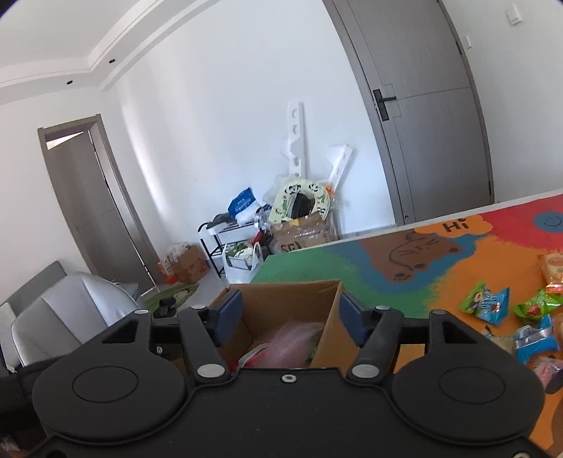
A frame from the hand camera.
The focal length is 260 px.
Question: In three-dimensional space, how far apart are the spot at (116, 175) and the spot at (417, 74)? Answer in feet. Reply in plain English.
Answer: The straight-line distance between the spot at (116, 175) and the spot at (417, 74) is 9.2 feet.

Question: What's the distance between the spot at (228, 178) and the spot at (193, 393)? Answer in feet. Reply in plain English.
Answer: The segment joining the spot at (228, 178) and the spot at (193, 393) has a length of 7.2 feet.

Question: Need to know the nearer one: the spot at (417, 74) or the spot at (116, 175). Reply in plain English.
Answer: In the comparison between the spot at (417, 74) and the spot at (116, 175), the closer to the camera is the spot at (417, 74).

Question: Which is farther away in this picture, the spot at (228, 178) or the spot at (150, 229)? Reply in plain English.
Answer: For the spot at (228, 178) versus the spot at (150, 229), the deeper object is the spot at (150, 229).

Question: Camera-to-spot at (97, 68) range? Answer in feet. Reply in plain English.
Answer: From where the picture was taken, the spot at (97, 68) is about 5.5 feet away.

Question: Which has the larger distance to the camera, the spot at (193, 393) or the spot at (424, 131)? Reply in plain English.
Answer: Measured from the camera, the farther of the spot at (193, 393) and the spot at (424, 131) is the spot at (424, 131).

Question: Could you work out the distance between the spot at (97, 68) and the spot at (150, 229)? Answer in feet. Reply in plain English.
Answer: In the real scene, the spot at (97, 68) and the spot at (150, 229) are separated by 6.0 feet, point to point.

